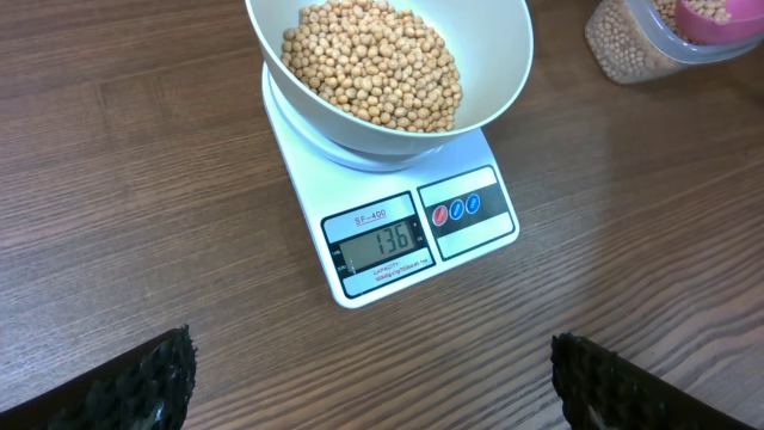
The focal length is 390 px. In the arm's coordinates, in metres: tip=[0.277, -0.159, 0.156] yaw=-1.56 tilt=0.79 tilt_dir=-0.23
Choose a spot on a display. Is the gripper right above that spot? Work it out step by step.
Display: at (388, 240)
Spot straight below the gripper: (320, 344)
Gap right in the picture: about 0.041 m
Gap up in the picture: about 0.068 m
Picture right, in the arm's axes = (cos(yaw), sin(yaw)) = (cos(-1.56), sin(-1.56)) = (0.011, -1.000)
Picture up, in the arm's axes = (-sin(yaw), cos(yaw)) = (1.000, 0.011)
Move = gap right * picture right + gap up * picture up = 0.041 * (0.011, -1.000) + 0.068 * (1.000, 0.011) = (0.068, -0.040) m
New position = tip + move = (0.277, -0.159) + (0.068, -0.040) = (0.345, -0.199) m
Length of the move = sqrt(0.068^2 + (-0.040)^2) = 0.079 m
Lined up (within 0.02 m)? 0.079 >= 0.02, so no
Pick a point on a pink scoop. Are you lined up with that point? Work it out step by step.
Pink scoop: at (704, 30)
Spot straight below the gripper: (320, 344)
Gap right in the picture: about 0.295 m
Gap up in the picture: about 0.248 m
Picture right, in the arm's axes = (cos(yaw), sin(yaw)) = (cos(-1.56), sin(-1.56)) = (0.011, -1.000)
Picture up, in the arm's axes = (-sin(yaw), cos(yaw)) = (1.000, 0.011)
Move = gap right * picture right + gap up * picture up = 0.295 * (0.011, -1.000) + 0.248 * (1.000, 0.011) = (0.251, -0.292) m
New position = tip + move = (0.277, -0.159) + (0.251, -0.292) = (0.528, -0.451) m
Length of the move = sqrt(0.251^2 + (-0.292)^2) = 0.385 m
Lined up (within 0.02 m)? 0.385 >= 0.02, so no
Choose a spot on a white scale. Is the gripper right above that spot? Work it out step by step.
White scale: at (410, 214)
Spot straight below the gripper: (320, 344)
Gap right in the picture: about 0.056 m
Gap up in the picture: about 0.086 m
Picture right, in the arm's axes = (cos(yaw), sin(yaw)) = (cos(-1.56), sin(-1.56)) = (0.011, -1.000)
Picture up, in the arm's axes = (-sin(yaw), cos(yaw)) = (1.000, 0.011)
Move = gap right * picture right + gap up * picture up = 0.056 * (0.011, -1.000) + 0.086 * (1.000, 0.011) = (0.087, -0.055) m
New position = tip + move = (0.277, -0.159) + (0.087, -0.055) = (0.364, -0.214) m
Length of the move = sqrt(0.087^2 + (-0.055)^2) = 0.103 m
Lined up (within 0.02 m)? 0.103 >= 0.02, so no
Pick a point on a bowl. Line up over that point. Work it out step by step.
Bowl: at (484, 28)
Spot straight below the gripper: (320, 344)
Gap right in the picture: about 0.092 m
Gap up in the picture: about 0.206 m
Picture right, in the arm's axes = (cos(yaw), sin(yaw)) = (cos(-1.56), sin(-1.56)) = (0.011, -1.000)
Picture up, in the arm's axes = (-sin(yaw), cos(yaw)) = (1.000, 0.011)
Move = gap right * picture right + gap up * picture up = 0.092 * (0.011, -1.000) + 0.206 * (1.000, 0.011) = (0.207, -0.090) m
New position = tip + move = (0.277, -0.159) + (0.207, -0.090) = (0.484, -0.249) m
Length of the move = sqrt(0.207^2 + (-0.090)^2) = 0.226 m
Lined up to begin with (within 0.02 m)? 0.226 >= 0.02, so no
